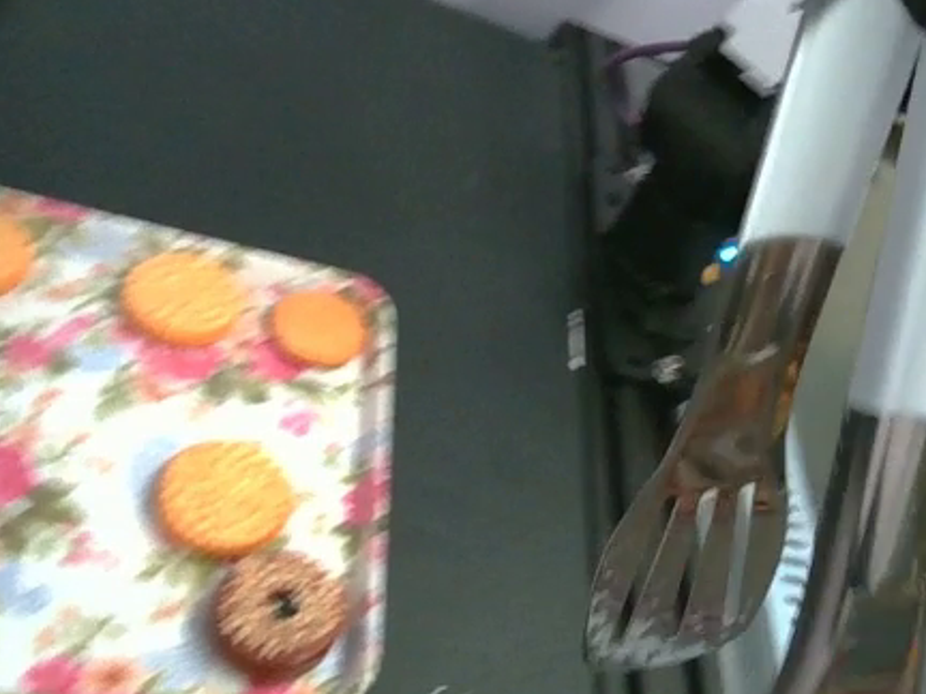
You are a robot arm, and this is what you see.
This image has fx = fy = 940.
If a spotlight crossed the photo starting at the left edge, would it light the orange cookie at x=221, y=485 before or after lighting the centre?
before
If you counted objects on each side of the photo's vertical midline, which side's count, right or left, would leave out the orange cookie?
right
